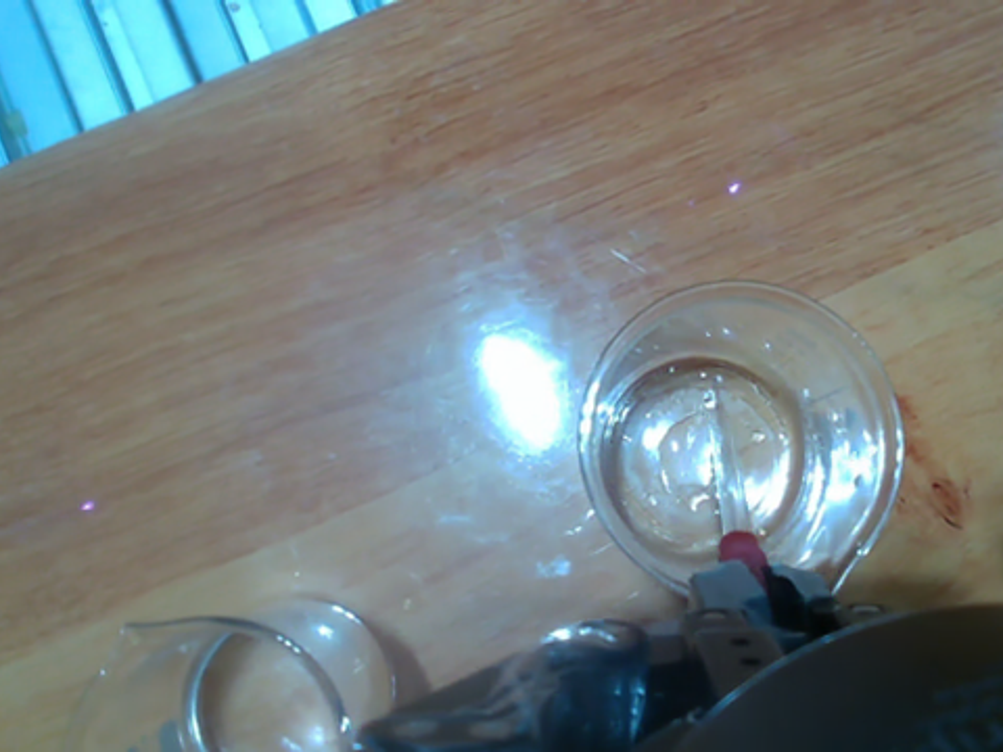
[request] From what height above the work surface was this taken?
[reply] 0.334 metres
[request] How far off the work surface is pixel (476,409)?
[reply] 0.000 metres
